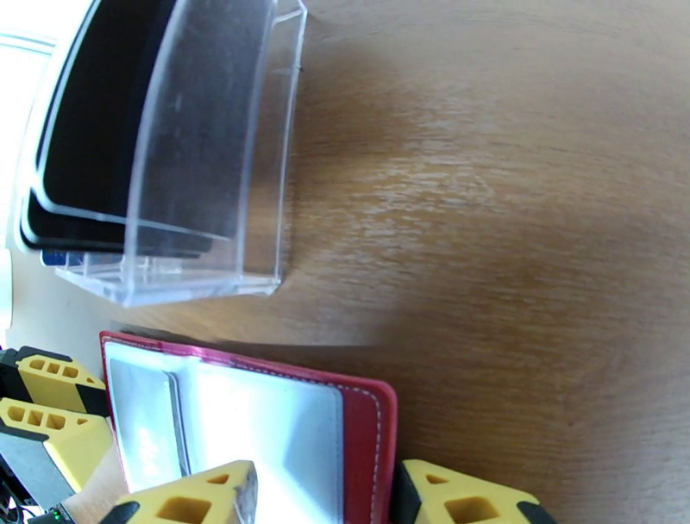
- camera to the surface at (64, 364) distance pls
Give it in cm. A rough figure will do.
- 15 centimetres from the camera.
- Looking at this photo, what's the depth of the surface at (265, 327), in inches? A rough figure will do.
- Estimated at 4 inches.
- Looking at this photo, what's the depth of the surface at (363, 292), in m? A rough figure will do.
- Roughly 0.10 metres from the viewpoint.
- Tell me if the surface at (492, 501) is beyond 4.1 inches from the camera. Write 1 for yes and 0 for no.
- 0
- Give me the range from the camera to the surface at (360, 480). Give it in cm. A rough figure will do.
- That's 9 centimetres.
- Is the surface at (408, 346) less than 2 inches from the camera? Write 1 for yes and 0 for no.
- 0
